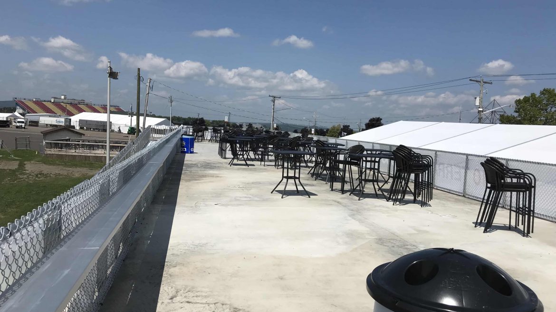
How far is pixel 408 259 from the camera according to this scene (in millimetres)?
2318

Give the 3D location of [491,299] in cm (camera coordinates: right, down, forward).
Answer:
(98, 67, 198)

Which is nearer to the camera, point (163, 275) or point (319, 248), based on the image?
point (163, 275)

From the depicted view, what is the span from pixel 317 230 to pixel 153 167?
287 centimetres

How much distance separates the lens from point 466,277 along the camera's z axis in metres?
2.07

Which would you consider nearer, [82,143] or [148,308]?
[148,308]

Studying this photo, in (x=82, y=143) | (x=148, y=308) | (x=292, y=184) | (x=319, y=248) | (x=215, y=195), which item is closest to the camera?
(x=148, y=308)

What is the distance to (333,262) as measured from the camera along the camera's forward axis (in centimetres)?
532

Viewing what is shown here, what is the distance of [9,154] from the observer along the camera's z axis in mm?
37312

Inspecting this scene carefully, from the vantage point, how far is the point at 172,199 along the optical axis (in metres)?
8.95

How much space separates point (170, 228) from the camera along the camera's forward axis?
6.61 meters

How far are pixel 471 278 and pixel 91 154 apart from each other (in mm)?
40193

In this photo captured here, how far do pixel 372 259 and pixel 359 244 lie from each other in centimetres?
68

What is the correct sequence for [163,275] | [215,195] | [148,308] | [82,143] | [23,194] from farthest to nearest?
1. [82,143]
2. [23,194]
3. [215,195]
4. [163,275]
5. [148,308]

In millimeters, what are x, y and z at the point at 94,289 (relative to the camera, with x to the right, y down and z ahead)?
(-1501, 1093, 3504)

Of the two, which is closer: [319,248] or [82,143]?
[319,248]

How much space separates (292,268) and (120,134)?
7777 cm

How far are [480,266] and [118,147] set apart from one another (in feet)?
128

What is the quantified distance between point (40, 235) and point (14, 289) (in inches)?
16.7

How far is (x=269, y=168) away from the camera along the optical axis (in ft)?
52.6

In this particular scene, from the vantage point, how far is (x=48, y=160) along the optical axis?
3556cm

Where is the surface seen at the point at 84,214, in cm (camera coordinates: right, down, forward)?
(-152, 46, 337)

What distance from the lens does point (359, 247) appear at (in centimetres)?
598
